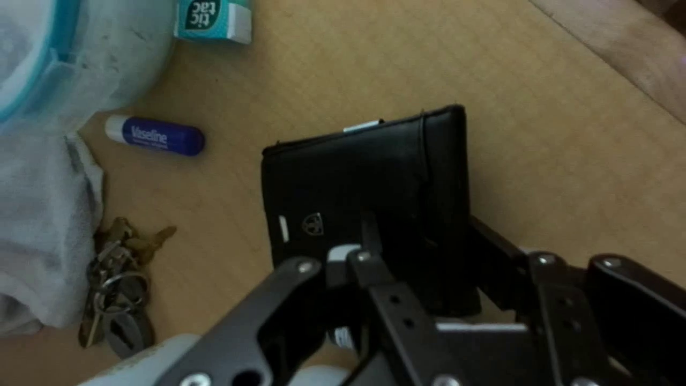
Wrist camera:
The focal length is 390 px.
The blue-rimmed container is at a depth of 178 mm.
The blue Vaseline lip balm has a width of 17 mm.
The camera is separated from the blue Vaseline lip balm by 237 mm.
Between the black wallet near (384, 170) and the blue-rimmed container near (87, 47), the distance is 146 mm.
The camera's distance to the black wallet comes out to 158 mm.
